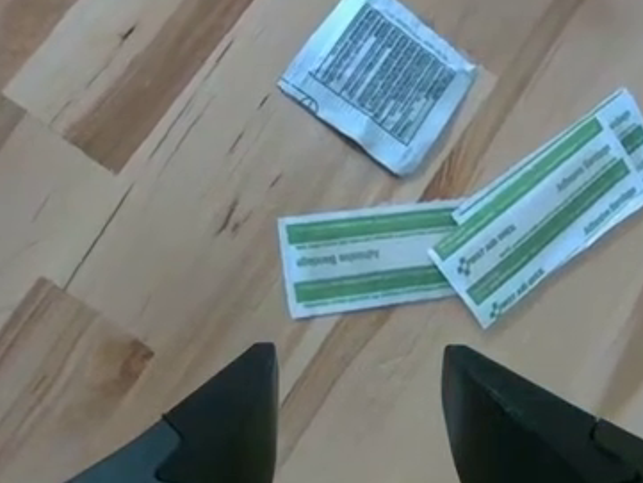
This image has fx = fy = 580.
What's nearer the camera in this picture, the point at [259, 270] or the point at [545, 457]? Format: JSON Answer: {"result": "point at [545, 457]"}
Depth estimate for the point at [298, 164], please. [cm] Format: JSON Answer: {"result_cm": 20.1}
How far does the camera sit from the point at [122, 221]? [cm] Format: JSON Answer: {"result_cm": 18.7}
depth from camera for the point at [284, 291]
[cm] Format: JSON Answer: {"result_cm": 19.5}
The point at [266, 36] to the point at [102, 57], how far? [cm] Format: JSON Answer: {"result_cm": 5.5}
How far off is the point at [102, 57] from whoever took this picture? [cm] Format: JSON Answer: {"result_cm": 19.1}
